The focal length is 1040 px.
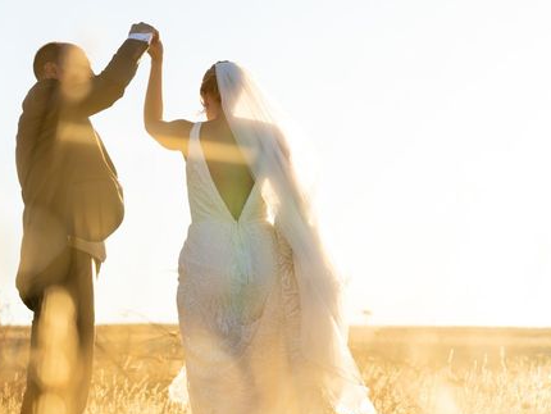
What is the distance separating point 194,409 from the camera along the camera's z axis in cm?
567

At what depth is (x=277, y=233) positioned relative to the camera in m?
5.58

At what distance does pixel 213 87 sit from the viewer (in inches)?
224

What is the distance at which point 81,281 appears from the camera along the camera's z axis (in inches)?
218

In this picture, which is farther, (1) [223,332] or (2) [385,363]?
(2) [385,363]

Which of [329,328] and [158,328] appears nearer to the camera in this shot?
[329,328]

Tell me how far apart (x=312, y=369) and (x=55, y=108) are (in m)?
1.95

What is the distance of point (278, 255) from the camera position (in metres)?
5.58

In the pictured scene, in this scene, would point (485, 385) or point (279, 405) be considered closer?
point (279, 405)

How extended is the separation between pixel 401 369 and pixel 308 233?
4.46m

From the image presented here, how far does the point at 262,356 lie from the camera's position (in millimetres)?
5557

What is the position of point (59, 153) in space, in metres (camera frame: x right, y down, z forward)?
(-1.17, -0.29, 5.59)

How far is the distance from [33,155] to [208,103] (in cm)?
99

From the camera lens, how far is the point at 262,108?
5.65m

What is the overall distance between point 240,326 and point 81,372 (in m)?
0.88

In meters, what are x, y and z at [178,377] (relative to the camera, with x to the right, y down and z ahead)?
(-0.58, 1.02, 6.17)

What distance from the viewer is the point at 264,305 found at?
5.56 m

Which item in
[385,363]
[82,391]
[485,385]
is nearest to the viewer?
[82,391]

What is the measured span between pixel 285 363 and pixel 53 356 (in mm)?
1234

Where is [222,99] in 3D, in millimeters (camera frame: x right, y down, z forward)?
(-286, -579, 5600)

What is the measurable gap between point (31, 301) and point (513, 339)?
211 feet

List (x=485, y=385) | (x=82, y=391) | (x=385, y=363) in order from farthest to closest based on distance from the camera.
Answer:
(x=385, y=363) → (x=485, y=385) → (x=82, y=391)

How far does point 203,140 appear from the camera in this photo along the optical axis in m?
5.66
